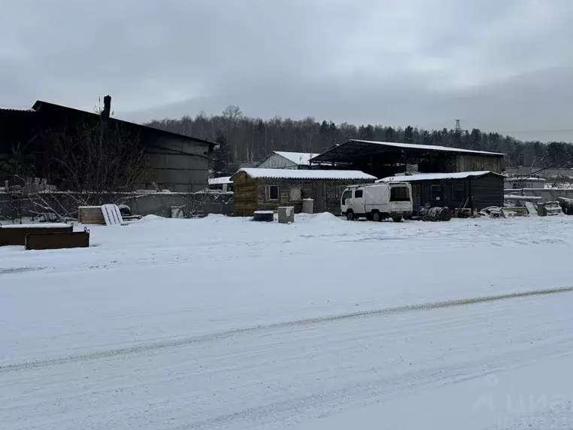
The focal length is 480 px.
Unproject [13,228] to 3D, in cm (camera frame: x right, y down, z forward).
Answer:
(-781, 38, 1391)

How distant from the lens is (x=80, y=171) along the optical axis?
1028 inches

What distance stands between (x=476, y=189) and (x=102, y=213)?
82.4ft

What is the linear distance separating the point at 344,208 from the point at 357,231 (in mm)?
10408

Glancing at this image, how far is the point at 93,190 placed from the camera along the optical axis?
82.2ft

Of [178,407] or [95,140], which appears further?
[95,140]

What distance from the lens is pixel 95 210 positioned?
20.3 metres

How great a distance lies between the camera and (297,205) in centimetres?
3139

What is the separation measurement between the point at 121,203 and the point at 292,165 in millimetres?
36378

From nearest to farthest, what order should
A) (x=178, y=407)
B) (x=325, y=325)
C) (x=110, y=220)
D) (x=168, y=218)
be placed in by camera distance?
(x=178, y=407) → (x=325, y=325) → (x=110, y=220) → (x=168, y=218)

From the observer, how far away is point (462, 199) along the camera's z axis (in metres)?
34.1

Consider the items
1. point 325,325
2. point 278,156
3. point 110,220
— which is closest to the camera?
point 325,325

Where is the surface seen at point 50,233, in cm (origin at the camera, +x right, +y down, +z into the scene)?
(-685, 51, 1415)

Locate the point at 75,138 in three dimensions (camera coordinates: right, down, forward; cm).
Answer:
(-1273, -465, 2906)

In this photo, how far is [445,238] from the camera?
54.2 feet

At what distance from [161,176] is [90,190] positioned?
9481mm

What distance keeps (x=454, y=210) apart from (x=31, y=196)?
2489cm

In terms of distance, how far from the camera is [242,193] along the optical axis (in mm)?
30920

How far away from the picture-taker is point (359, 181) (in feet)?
113

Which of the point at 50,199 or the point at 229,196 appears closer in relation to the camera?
the point at 50,199

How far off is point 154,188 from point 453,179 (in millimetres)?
20852

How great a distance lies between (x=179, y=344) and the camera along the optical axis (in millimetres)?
5304

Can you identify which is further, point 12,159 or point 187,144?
point 187,144
